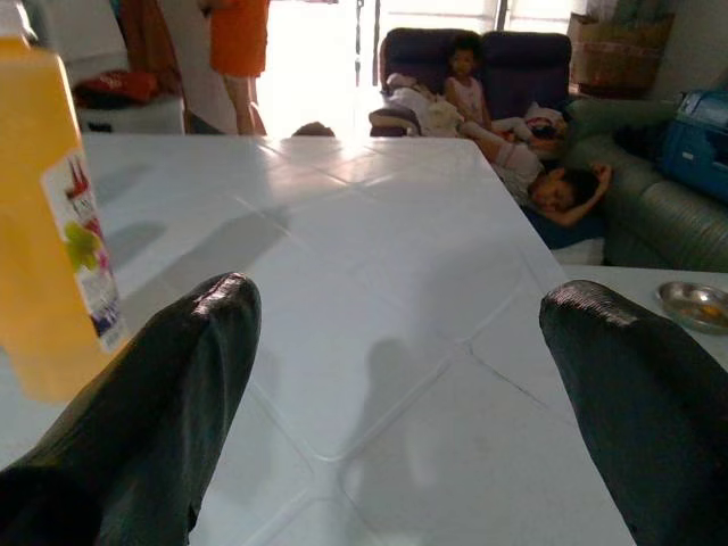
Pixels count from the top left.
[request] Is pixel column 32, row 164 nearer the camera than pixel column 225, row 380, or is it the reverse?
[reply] Pixel column 225, row 380
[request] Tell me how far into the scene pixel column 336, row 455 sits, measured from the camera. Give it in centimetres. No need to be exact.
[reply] Around 21 centimetres
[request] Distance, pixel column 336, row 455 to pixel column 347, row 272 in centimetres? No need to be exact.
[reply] Around 16 centimetres
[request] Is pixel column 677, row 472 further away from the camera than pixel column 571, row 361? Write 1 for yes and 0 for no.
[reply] 0
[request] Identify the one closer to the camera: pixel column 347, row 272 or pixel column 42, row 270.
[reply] Pixel column 42, row 270
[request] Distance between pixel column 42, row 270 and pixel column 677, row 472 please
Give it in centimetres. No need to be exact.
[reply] Around 22 centimetres
